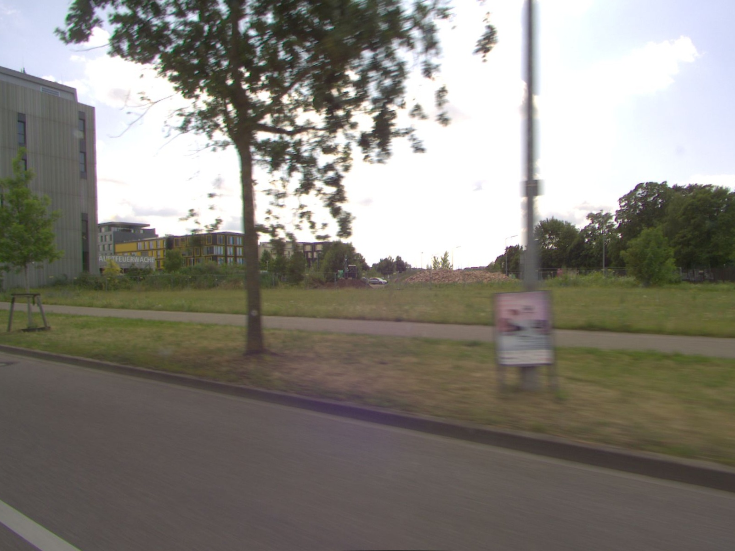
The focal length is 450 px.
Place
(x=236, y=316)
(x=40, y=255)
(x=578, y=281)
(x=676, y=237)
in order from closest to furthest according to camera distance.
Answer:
1. (x=40, y=255)
2. (x=236, y=316)
3. (x=578, y=281)
4. (x=676, y=237)

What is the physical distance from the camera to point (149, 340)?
11.5 meters

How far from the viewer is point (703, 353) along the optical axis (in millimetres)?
7530

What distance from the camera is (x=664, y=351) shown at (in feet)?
25.7

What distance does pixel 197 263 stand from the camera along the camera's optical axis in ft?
201

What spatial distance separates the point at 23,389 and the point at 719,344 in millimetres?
12100

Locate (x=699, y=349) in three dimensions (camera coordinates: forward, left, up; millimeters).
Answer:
(8199, -6309, -1351)

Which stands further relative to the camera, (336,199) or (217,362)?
(336,199)

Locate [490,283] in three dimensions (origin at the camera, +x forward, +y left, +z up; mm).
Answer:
(49797, -13801, -821)

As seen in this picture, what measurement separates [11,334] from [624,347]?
50.0ft

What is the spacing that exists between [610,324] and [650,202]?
6834cm

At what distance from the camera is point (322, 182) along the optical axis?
416 inches

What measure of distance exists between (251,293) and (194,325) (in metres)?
6.77

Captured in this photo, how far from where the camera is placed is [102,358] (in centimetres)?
889

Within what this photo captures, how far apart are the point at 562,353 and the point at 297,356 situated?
4.88 meters

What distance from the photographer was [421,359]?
316 inches

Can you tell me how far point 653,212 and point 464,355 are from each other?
75.5 metres

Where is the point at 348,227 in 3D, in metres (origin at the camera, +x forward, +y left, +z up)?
(10.86, 0.44, 1.10)

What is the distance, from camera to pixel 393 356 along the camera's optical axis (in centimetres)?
838

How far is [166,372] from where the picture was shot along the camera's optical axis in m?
7.47

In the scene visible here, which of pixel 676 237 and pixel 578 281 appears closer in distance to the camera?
pixel 578 281

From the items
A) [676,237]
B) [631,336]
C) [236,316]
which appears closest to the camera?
[631,336]

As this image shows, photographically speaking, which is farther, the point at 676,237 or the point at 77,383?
the point at 676,237
